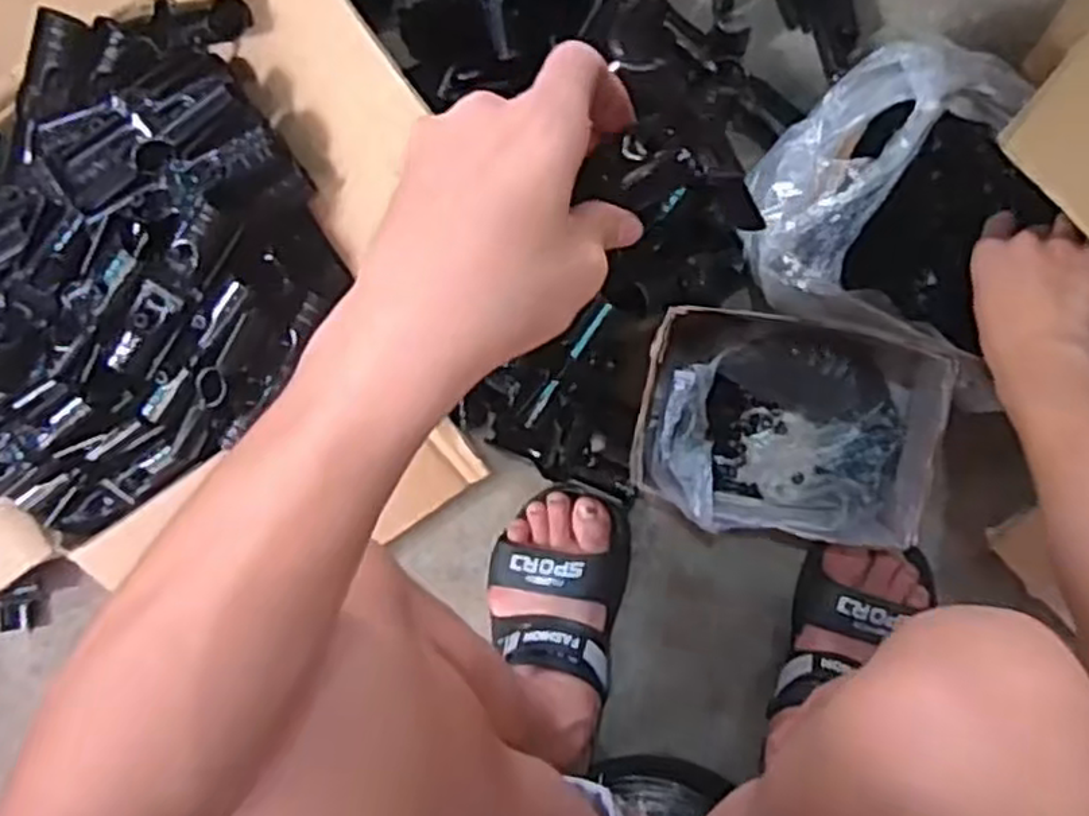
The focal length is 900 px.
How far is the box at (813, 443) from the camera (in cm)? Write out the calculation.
Opposite edges: (640, 404), (934, 461)
True span ≈ 22.4 cm
Span in pixels = √((934 - 640)² + (461 - 404)²) = 299 px
Distance = focal length × true span / span in pixels = 900 × 22.4 / 299 = 67.4 cm
